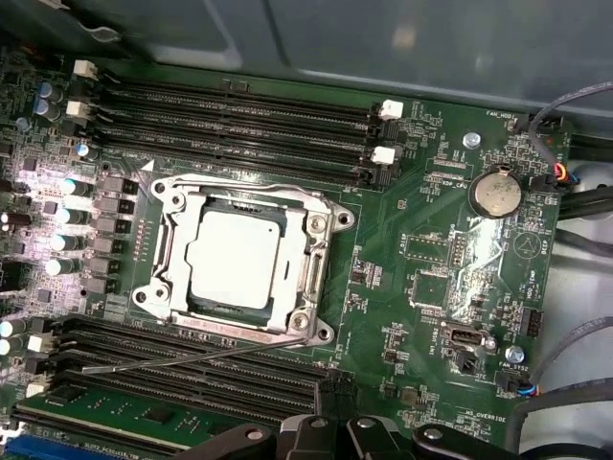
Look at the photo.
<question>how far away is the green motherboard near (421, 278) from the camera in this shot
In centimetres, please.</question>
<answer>about 18 cm</answer>
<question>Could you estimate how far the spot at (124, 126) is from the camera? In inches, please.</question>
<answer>about 8 in</answer>
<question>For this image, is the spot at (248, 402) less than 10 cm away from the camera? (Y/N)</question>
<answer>N</answer>
